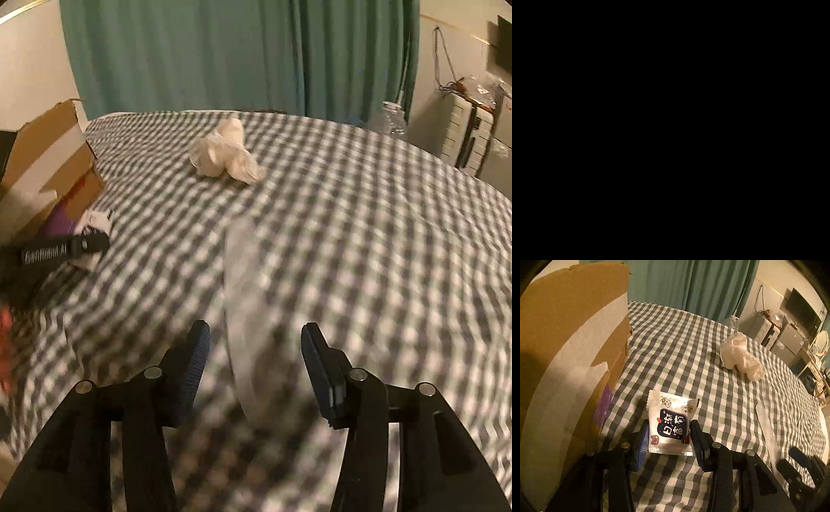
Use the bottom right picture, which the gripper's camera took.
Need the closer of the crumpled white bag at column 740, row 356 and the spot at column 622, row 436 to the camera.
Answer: the spot at column 622, row 436
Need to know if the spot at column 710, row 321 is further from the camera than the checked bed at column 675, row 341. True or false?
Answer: true
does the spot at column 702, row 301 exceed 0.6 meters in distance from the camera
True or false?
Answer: true
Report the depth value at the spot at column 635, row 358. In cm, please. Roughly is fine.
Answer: 18 centimeters
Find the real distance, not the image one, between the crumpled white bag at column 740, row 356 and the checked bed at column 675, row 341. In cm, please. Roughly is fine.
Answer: 12 centimeters
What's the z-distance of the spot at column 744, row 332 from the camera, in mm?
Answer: 1368 millimeters
